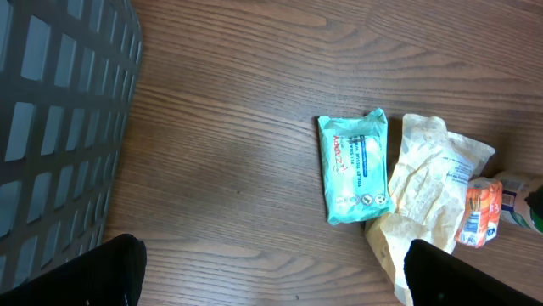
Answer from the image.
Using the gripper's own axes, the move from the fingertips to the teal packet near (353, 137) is 8.9 cm right, 4.6 cm down and 21.2 cm forward.
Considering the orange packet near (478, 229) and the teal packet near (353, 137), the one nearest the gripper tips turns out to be the teal packet.
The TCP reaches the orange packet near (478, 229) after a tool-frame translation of 23.2 cm right, 14.1 cm down and 16.9 cm forward.
